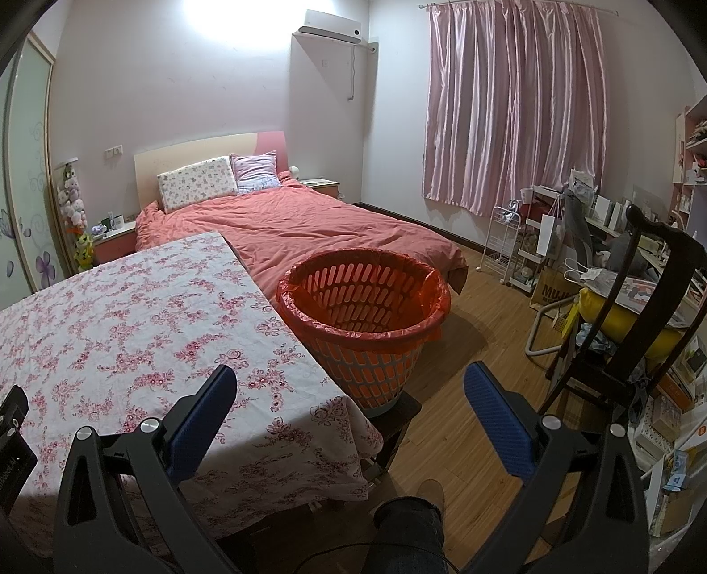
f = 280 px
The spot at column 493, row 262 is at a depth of 2.27 m.
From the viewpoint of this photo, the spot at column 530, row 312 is 1.64 m away.
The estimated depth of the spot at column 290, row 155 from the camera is 2.63 m.
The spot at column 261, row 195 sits 2.08 m from the camera.
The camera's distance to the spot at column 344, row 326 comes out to 0.63 m.
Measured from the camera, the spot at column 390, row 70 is 2.46 m away.
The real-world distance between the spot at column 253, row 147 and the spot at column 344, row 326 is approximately 2.35 m.
